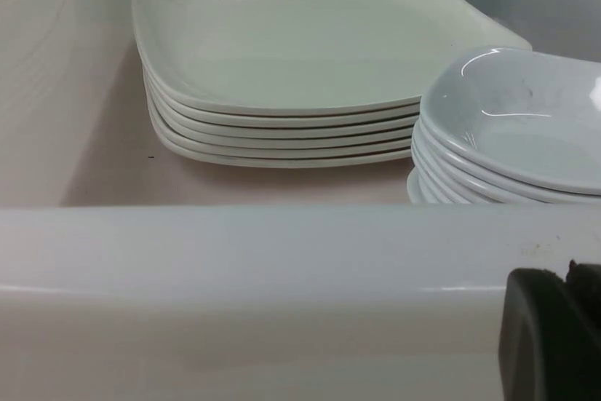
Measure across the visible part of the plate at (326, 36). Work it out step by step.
Actual size ≈ 23.5 cm
Edge pixels: (139, 48), (494, 21)
Apparent size = √((494 - 139)² + (48 - 21)²) = 356 px
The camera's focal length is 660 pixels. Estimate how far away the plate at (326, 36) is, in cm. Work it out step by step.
Distance = focal length × actual size / apparent size = 660 × 23.5 / 356 = 43.6 cm
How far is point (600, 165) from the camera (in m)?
0.306
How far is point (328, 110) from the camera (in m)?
0.357
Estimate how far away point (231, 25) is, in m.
0.480
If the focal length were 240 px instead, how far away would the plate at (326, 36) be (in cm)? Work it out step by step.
Distance = focal length × actual size / apparent size = 240 × 23.5 / 356 = 15.8 cm
